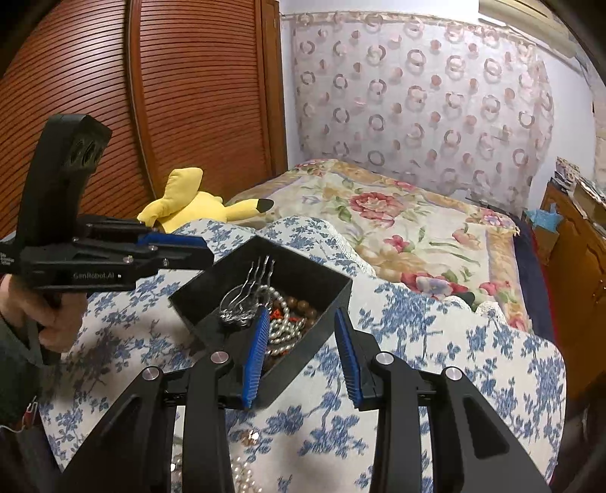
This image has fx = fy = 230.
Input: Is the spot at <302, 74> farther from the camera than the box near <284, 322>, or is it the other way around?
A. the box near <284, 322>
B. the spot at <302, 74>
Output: B
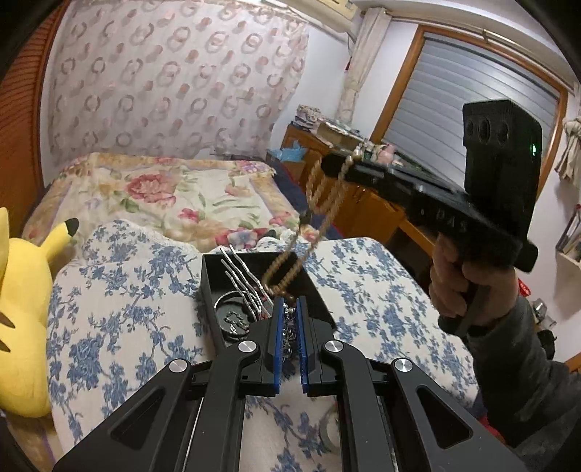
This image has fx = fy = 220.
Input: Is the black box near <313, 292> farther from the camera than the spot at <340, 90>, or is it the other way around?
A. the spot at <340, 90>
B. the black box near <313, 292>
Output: A
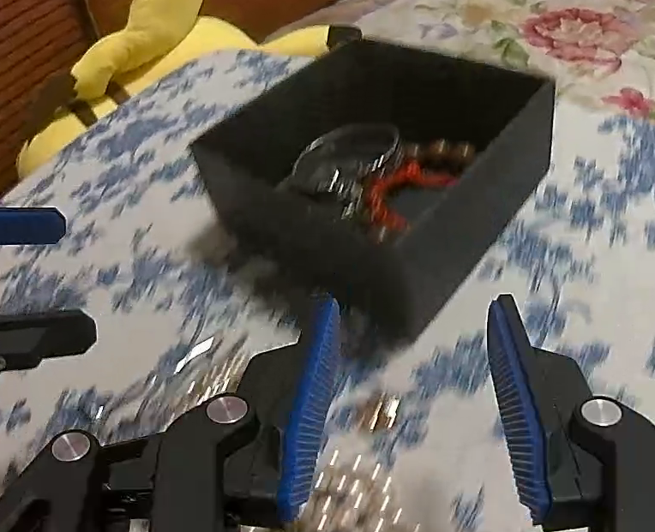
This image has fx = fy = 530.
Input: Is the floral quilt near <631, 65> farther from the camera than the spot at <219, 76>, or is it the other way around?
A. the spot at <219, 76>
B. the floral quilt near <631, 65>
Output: B
